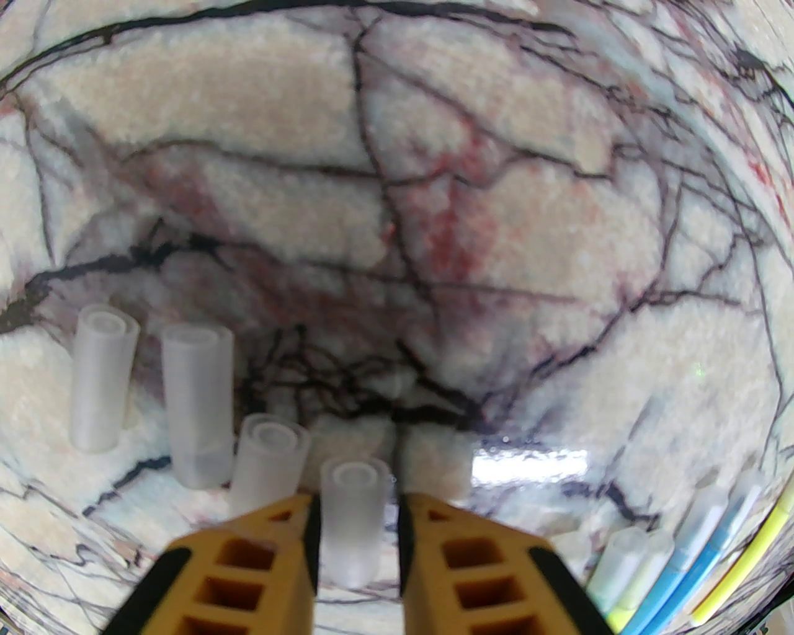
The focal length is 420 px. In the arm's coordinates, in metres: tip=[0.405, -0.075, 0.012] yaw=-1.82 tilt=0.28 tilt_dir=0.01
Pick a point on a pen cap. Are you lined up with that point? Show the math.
Pen cap: pixel (353, 527)
Where the gripper would land: (338, 495)
Offset right in the image: about 0.004 m
Offset up in the image: about -0.007 m
Image right, in the arm's axes = (cos(yaw), sin(yaw)) = (cos(-1.82), sin(-1.82)) = (-0.247, -0.969)
Image up, in the arm's axes = (-sin(yaw), cos(yaw)) = (0.969, -0.247)
Move = offset right * image right + offset up * image up = 0.004 * (-0.247, -0.969) + (-0.007) * (0.969, -0.247) = (-0.008, -0.002) m
Target = tip + move = (0.405, -0.075) + (-0.008, -0.002) = (0.397, -0.077) m
Distance to move = sqrt((-0.008)^2 + (-0.002)^2) = 0.008 m
Lined up (within 0.02 m)? 0.008 < 0.02, so yes
